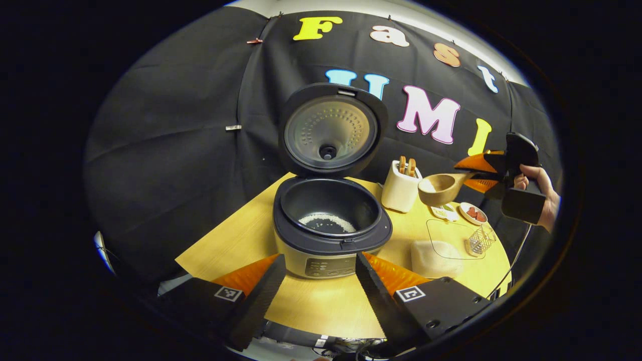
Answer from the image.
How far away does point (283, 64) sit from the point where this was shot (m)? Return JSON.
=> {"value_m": 0.689}
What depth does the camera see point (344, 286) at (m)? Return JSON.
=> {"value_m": 0.275}
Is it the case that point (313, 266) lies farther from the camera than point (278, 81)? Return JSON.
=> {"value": false}
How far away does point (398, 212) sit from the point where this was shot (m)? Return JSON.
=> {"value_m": 0.568}
